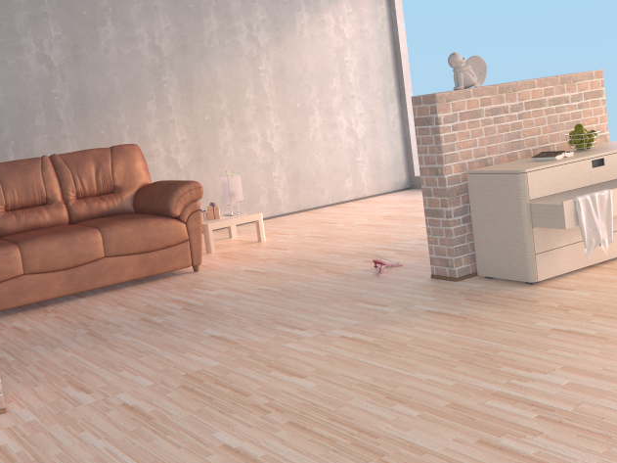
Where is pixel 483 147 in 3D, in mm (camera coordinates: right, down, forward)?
(996, -484, 5044)

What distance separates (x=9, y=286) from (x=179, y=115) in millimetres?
2977

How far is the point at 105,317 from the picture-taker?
5.10 m

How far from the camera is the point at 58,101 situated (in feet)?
23.9

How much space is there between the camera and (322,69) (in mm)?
8816

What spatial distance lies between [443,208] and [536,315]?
1.02 metres

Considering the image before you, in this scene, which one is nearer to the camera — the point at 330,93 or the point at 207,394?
the point at 207,394

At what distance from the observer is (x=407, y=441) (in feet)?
9.35

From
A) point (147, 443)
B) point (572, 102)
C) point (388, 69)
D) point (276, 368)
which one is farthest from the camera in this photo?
point (388, 69)

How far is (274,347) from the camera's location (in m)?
4.09

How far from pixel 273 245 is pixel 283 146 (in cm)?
189

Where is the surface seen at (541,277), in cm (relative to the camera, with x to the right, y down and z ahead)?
(121, 24, 469)

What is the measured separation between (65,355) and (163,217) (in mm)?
1863

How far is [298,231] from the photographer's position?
752 cm

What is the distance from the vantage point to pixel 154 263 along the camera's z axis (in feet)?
19.6

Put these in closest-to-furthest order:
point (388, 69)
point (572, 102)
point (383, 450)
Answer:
point (383, 450), point (572, 102), point (388, 69)

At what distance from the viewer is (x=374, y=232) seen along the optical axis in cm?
698

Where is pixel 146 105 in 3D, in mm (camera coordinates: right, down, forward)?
(-1472, -1145, 7744)

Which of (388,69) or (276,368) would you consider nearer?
(276,368)

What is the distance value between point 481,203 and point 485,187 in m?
0.10

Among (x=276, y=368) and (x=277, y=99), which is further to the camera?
(x=277, y=99)

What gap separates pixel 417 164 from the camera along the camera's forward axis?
9.48 m

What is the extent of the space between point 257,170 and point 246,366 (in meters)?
4.77
